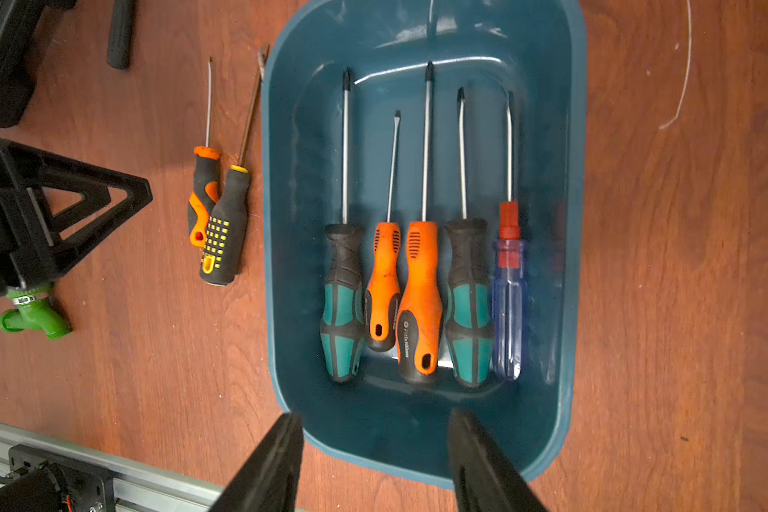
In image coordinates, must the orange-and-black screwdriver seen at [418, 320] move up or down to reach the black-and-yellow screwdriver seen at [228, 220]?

up

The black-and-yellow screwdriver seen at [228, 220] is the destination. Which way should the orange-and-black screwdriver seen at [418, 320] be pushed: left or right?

left

